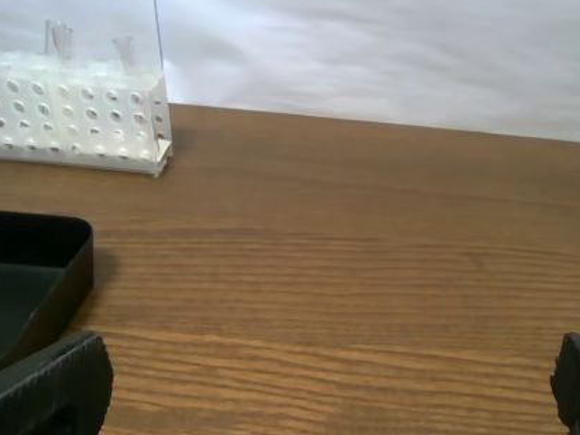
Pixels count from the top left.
* **depth at the point at (172,264) (cm):** 36.8
* **depth at the point at (242,383) (cm):** 28.2
* **depth at the point at (488,115) (cm):** 60.3
* **depth at the point at (62,102) (cm):** 43.9
* **depth at the point at (393,367) (cm):** 29.5
